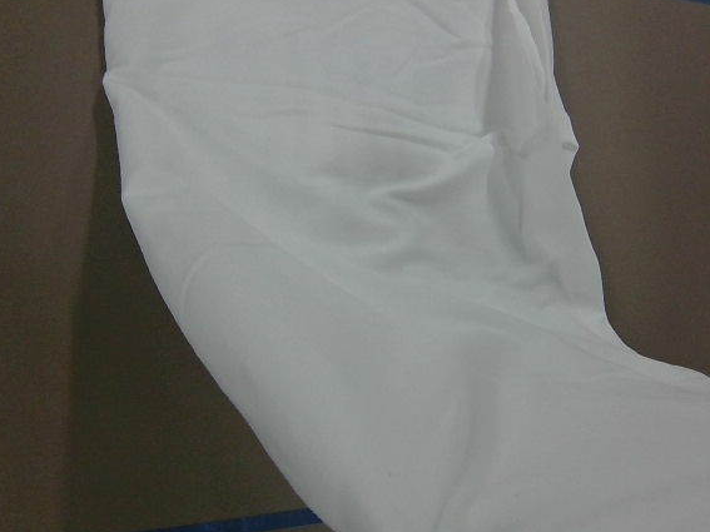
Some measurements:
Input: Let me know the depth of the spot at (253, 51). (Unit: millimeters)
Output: About 382 millimeters from the camera.
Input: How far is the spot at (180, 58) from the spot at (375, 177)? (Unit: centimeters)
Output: My estimate is 14.4 centimeters.
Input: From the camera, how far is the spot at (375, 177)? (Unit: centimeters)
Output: Somewhere near 38.9 centimeters.
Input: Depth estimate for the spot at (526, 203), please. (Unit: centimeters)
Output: 41.7 centimeters from the camera.
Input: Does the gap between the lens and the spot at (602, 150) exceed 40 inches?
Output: No.
